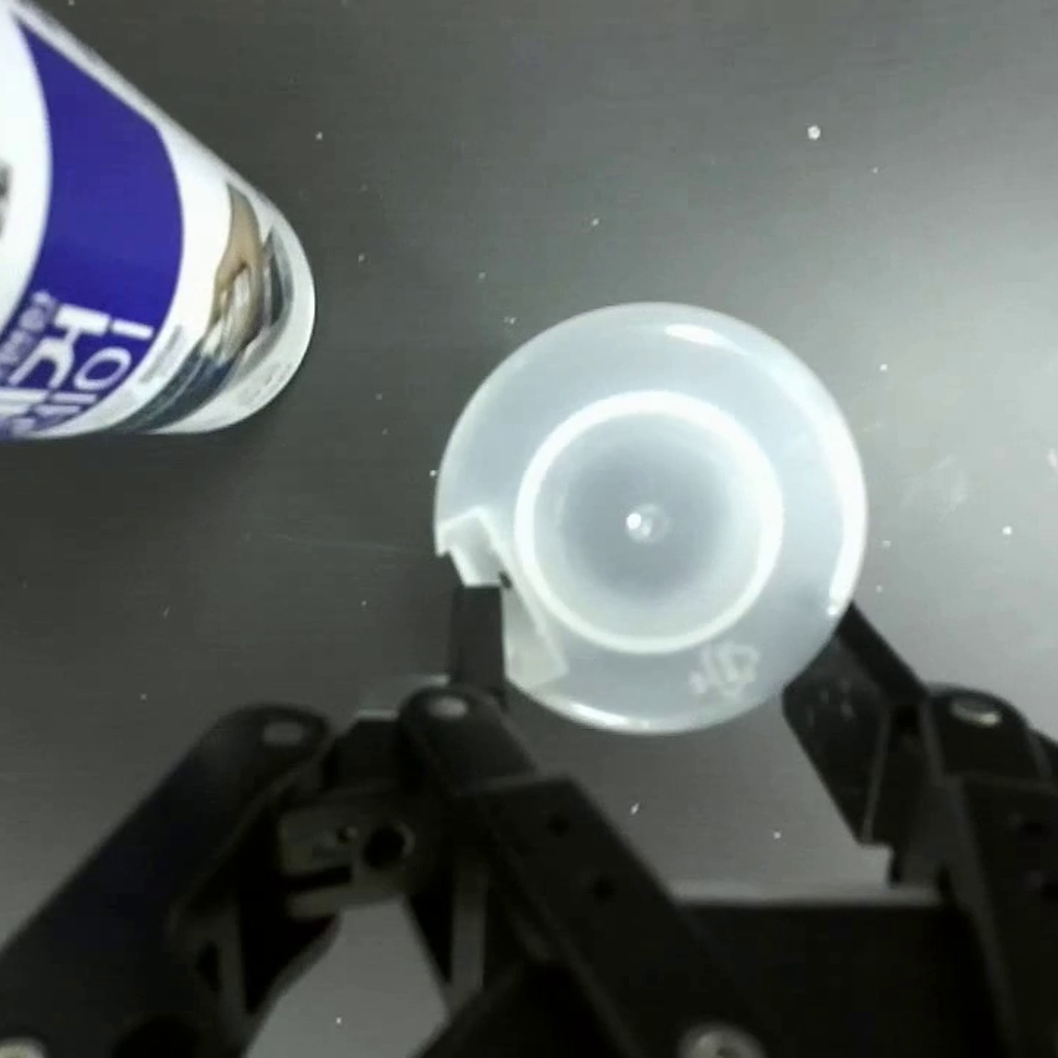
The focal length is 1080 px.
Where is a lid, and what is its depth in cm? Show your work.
Pixel: (651, 475)
Endpoints: (555, 328), (763, 701)
Size in the image = √((763 - 555)² + (701 - 328)²) = 427 px
Actual size ≈ 7.0 cm
Distance = focal length · actual size / size in the image = 1080 · 7.0 / 427 = 17.7 cm
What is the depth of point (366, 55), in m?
0.25
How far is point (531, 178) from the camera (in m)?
0.25
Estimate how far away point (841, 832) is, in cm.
26.5
